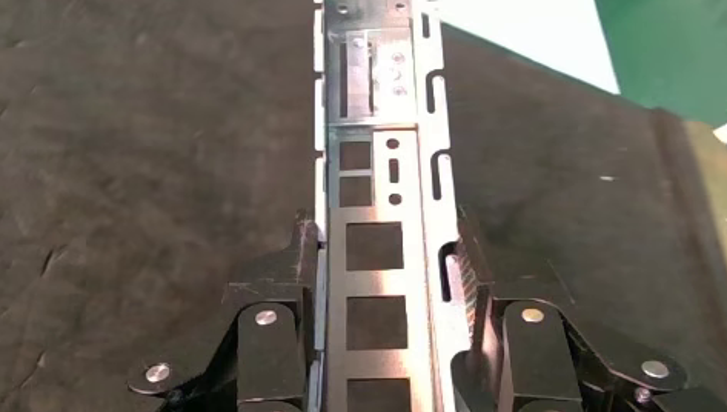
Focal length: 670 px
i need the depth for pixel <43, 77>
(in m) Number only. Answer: 0.203
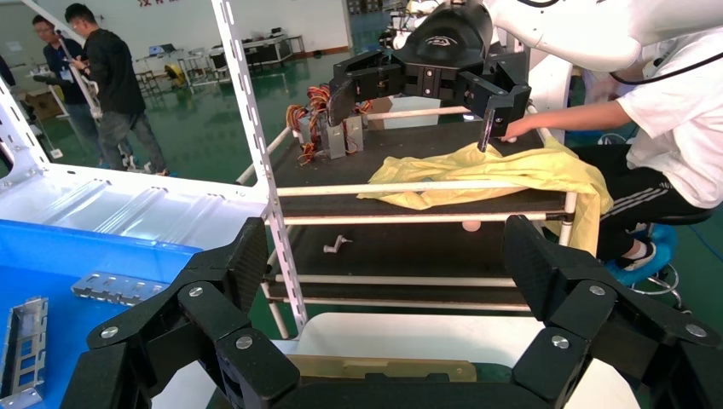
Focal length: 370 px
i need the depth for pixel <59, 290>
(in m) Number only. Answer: 0.482
